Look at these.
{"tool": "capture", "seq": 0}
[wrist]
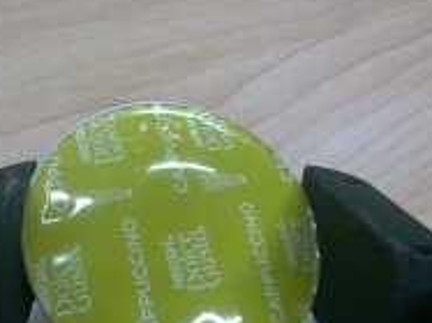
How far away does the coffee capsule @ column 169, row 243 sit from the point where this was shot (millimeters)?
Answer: 79
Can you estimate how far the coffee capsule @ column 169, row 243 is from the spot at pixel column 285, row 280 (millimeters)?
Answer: 19
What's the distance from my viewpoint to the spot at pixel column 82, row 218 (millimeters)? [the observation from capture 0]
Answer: 79
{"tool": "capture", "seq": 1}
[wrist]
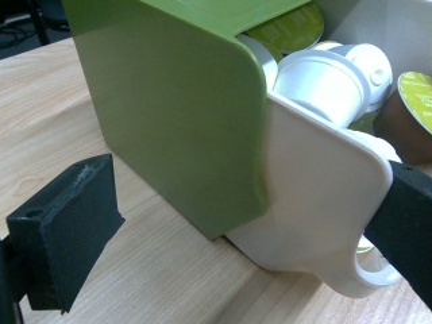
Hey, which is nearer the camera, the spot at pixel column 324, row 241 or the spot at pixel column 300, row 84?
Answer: spot at pixel column 324, row 241
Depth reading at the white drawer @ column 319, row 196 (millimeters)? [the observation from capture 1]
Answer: 90
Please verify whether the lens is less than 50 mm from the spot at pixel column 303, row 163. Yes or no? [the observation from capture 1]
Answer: No
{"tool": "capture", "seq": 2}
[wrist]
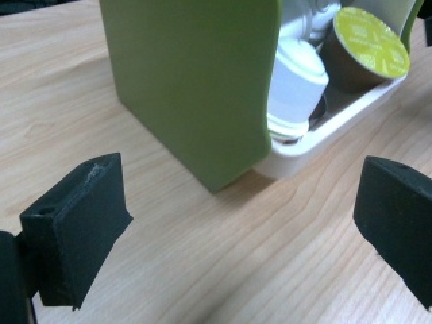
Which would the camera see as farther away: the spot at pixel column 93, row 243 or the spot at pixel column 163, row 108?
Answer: spot at pixel column 163, row 108
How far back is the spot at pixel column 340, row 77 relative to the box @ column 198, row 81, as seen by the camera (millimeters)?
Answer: 31
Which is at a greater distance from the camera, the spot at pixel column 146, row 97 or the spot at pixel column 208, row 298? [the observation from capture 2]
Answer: spot at pixel column 146, row 97
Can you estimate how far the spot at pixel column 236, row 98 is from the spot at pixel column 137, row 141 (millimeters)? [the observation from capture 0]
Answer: 80
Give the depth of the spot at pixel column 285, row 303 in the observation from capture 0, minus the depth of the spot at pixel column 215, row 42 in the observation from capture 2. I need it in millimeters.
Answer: -38
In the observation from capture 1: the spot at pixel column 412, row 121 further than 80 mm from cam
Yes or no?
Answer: Yes
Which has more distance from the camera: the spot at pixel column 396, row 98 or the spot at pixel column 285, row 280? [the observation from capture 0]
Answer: spot at pixel column 396, row 98
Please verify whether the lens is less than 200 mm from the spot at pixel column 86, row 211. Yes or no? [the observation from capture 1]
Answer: Yes
